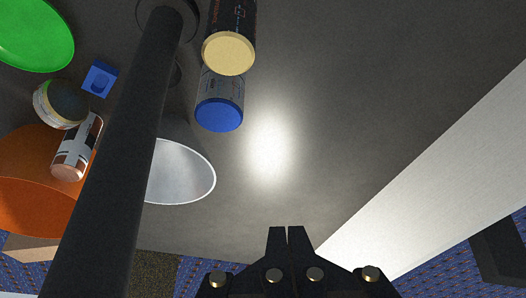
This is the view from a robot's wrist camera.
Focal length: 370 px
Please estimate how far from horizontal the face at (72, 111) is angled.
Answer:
Approximately 90°.
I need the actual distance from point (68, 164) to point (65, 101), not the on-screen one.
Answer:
Approximately 10.6 cm.
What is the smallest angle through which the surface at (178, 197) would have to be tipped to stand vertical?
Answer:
Approximately 20°.
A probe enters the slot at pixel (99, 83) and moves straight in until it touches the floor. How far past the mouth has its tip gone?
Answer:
Approximately 1.4 cm.
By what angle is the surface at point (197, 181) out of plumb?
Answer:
Approximately 26°.
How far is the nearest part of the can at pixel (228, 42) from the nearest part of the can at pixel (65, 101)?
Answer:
Approximately 28.9 cm.
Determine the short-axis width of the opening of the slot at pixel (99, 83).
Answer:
Approximately 2.1 cm.
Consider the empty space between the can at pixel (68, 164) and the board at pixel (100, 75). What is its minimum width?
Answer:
Approximately 6.2 cm.
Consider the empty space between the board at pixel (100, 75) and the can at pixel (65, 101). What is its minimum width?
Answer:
Approximately 1.2 cm.
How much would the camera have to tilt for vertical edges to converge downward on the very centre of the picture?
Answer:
Approximately 51°.
